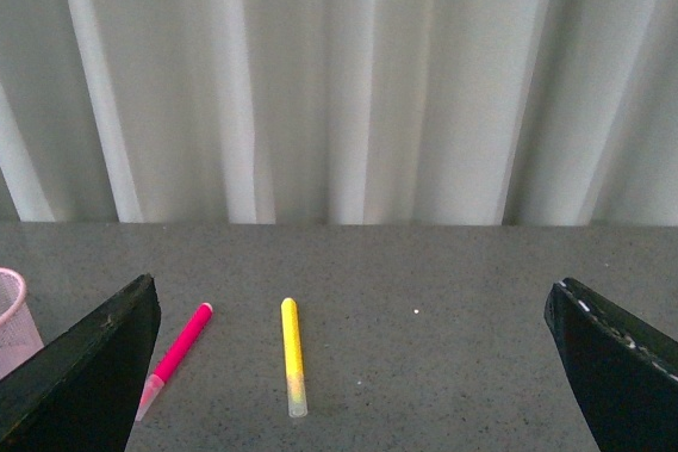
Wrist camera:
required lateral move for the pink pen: left
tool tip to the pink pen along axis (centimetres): 21.5
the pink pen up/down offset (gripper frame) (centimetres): 28.9 down
